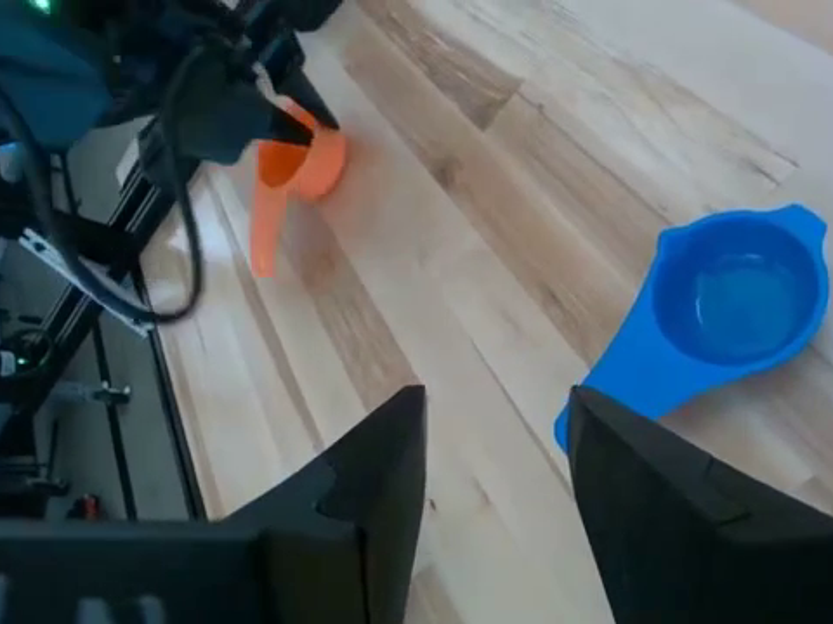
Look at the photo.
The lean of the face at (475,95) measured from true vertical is 90 degrees.
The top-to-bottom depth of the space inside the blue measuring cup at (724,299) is 3 cm.
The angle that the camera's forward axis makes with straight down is 42 degrees.
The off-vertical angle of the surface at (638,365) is 85 degrees.
